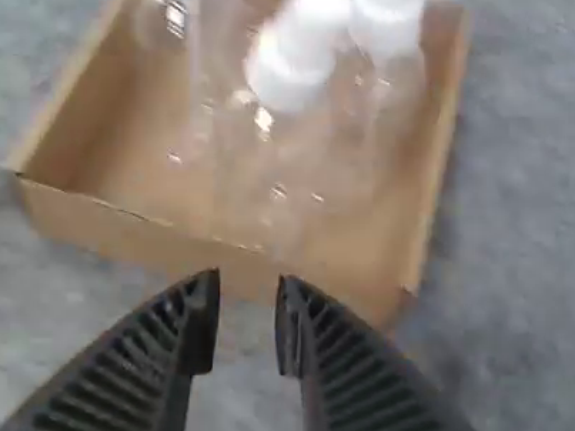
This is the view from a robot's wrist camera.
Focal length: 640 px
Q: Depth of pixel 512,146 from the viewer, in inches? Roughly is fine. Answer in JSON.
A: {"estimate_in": 15}
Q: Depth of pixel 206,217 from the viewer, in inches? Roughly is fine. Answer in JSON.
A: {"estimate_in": 13}
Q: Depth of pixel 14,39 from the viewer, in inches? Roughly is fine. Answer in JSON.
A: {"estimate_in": 16}
